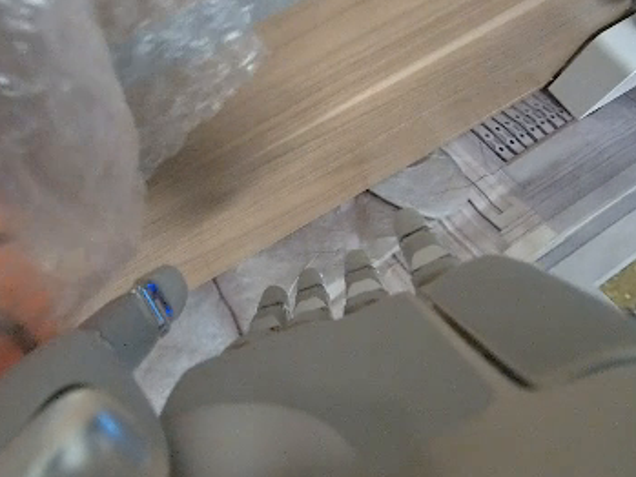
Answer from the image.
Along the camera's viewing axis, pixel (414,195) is 428 millimeters out.
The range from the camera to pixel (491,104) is 424 millimeters.
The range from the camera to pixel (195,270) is 338 millimeters.
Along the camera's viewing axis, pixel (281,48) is 173 millimeters out.
